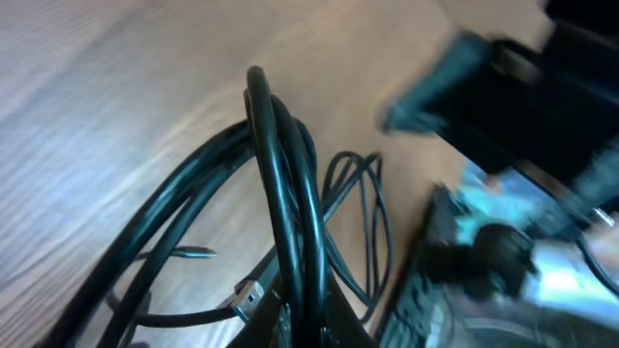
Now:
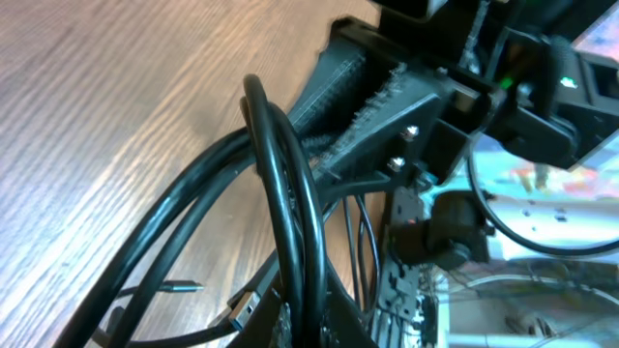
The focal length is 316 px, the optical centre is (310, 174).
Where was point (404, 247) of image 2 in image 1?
[434, 266]
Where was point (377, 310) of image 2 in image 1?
[393, 316]
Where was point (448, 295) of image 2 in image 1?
[441, 330]
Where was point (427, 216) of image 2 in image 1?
[462, 242]
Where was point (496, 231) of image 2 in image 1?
[537, 274]
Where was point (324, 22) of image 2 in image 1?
[406, 33]
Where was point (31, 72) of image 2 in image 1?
[150, 16]
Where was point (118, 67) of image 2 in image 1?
[220, 28]
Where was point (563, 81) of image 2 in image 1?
out of view
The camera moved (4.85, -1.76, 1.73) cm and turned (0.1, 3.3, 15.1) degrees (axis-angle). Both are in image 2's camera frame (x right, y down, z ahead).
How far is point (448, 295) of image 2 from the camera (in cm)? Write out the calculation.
Same point in image 1: (441, 330)
Lens distortion: small
Corrected for the turn = (441, 330) rotated by (-0.1, -3.3, -15.1) degrees = (455, 291)
Disparity in x = 455 - 448 = 7 px, too small to triangulate
Depth ≈ 161.6 cm
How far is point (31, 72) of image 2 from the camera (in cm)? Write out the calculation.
Same point in image 1: (150, 16)
Lens distortion: small
Corrected for the turn = (150, 16) rotated by (-0.1, -3.3, -15.1) degrees = (89, 62)
Disparity in x = 89 - 31 = 58 px
Pixels from centre = 89 - 310 = -221 px
Depth = (focal length · move right - pixels from centre · move ahead) / disparity = (316 · 4.85 - (-221) · 1.73) / 58 = (1532.6 - (-382.33)) / 58 = 1914.93 / 58 = 33.0 cm
